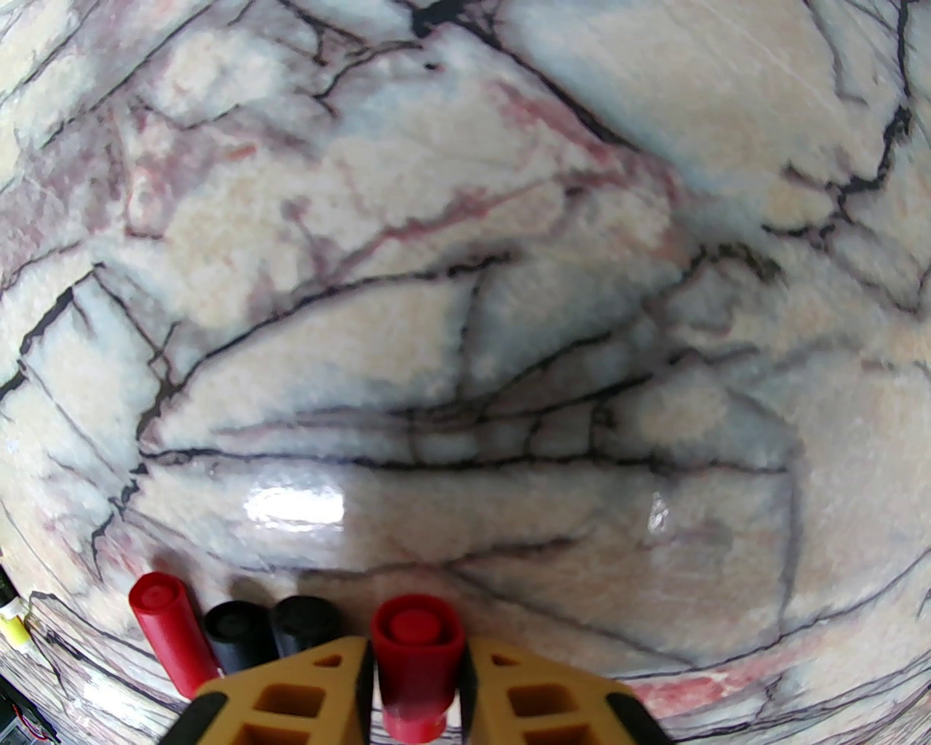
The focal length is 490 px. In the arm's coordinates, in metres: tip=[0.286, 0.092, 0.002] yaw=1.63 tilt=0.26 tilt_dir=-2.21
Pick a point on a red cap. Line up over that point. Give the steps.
Red cap: at (418, 637)
Spot straight below the gripper: (431, 620)
Gap right in the image ≈ -0.001 m
Gap up in the image ≈ 0.004 m
Image right, in the arm's axes = (cos(yaw), sin(yaw)) = (cos(1.63), sin(1.63)) = (-0.059, 0.998)
Image up, in the arm's axes = (-sin(yaw), cos(yaw)) = (-0.998, -0.059)
Move = gap right × image right + gap up × image up = -0.001 × (-0.059, 0.998) + 0.004 × (-0.998, -0.059) = (-0.004, -0.001) m
Goal = tip + move = (0.286, 0.092) + (-0.004, -0.001) = (0.282, 0.091) m
Distance to move = √((-0.004)² + (-0.001)²) = 0.004 m
Lined up to begin with (within 0.02 m)? 0.004 < 0.02, so yes
